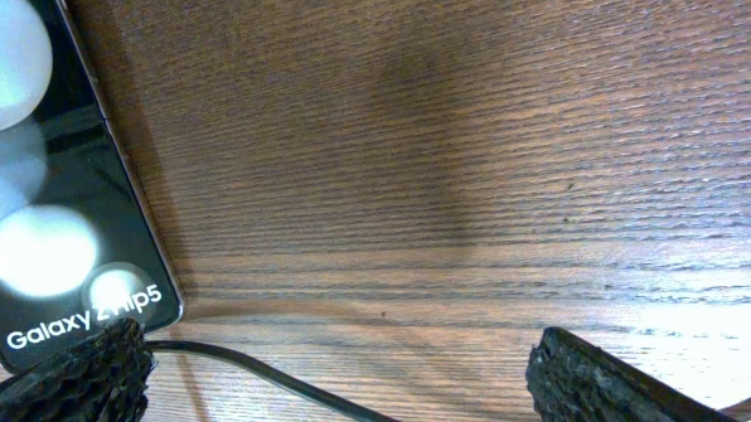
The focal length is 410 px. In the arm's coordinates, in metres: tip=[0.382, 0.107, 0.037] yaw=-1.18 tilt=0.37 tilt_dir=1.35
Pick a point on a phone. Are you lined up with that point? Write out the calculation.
Phone: pixel (58, 260)
Where the gripper would land: (386, 271)
Error right in the picture: about -0.118 m
Error up in the picture: about -0.002 m
Picture right, in the arm's axes = (cos(yaw), sin(yaw)) = (cos(-1.18), sin(-1.18)) = (0.381, -0.925)
Picture up, in the arm's axes = (-sin(yaw), cos(yaw)) = (0.925, 0.381)
Move = error right * picture right + error up * picture up = -0.118 * (0.381, -0.925) + (-0.002) * (0.925, 0.381) = (-0.047, 0.108) m
Target = tip + move = (0.382, 0.107) + (-0.047, 0.108) = (0.335, 0.215) m
Distance to move = sqrt((-0.047)^2 + 0.108^2) = 0.118 m
Lined up (within 0.02 m)? 0.118 >= 0.02, so no
